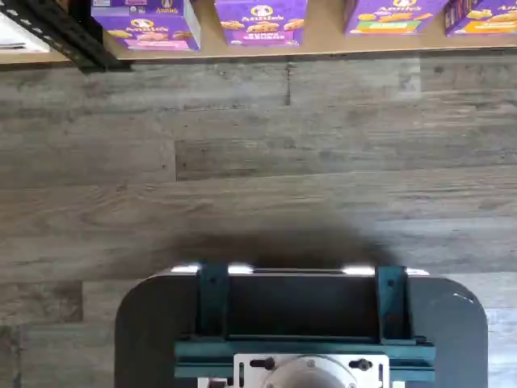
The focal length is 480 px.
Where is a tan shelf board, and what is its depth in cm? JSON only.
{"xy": [324, 38], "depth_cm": 92.3}
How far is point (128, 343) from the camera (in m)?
0.667
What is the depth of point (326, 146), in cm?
98.8
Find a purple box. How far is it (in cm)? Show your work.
Pixel: (372, 16)
Opposite edges: (349, 17), (433, 17)
Size in pixels = 433 - 349 = 84 px
True size ≈ 14.0 cm
Depth = focal length · true size / size in pixels = 480 · 14.0 / 84 = 80.0 cm
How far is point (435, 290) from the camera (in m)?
0.661
